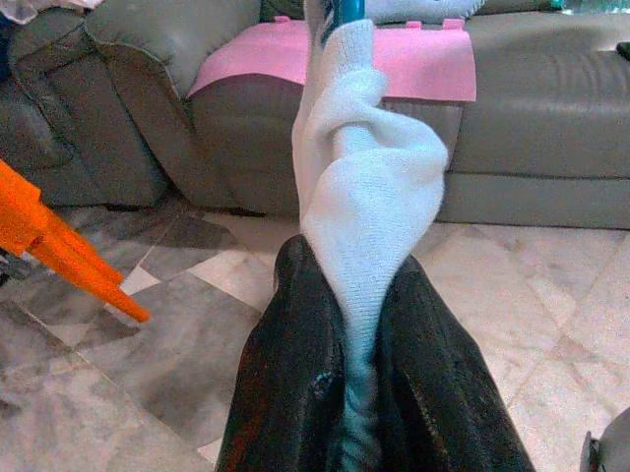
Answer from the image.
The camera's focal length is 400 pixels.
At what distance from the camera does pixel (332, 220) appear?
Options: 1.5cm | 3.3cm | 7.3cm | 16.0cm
7.3cm
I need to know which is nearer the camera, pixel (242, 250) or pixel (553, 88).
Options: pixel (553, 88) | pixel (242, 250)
pixel (553, 88)
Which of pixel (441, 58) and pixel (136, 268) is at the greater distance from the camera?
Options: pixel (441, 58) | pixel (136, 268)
pixel (136, 268)
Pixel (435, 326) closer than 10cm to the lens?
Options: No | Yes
Yes
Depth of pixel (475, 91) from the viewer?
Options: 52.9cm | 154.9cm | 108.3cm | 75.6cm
75.6cm
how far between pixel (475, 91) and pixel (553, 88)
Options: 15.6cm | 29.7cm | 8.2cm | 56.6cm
15.6cm
